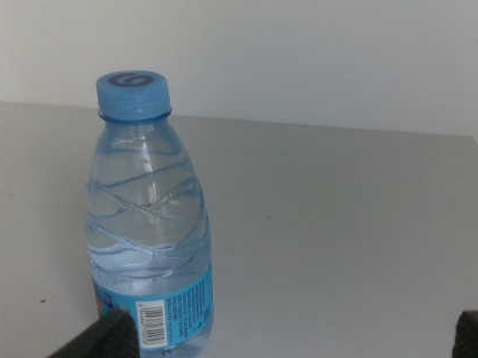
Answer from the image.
(1) Any idea how wide the blue cap is (mm)? Number only.
Solution: 29
(2) The bottle at 147,223 — depth (mm)? Number only.
Solution: 245
(3) How far is the blue cap from where the picture was taken (mm)? Number only.
Solution: 218
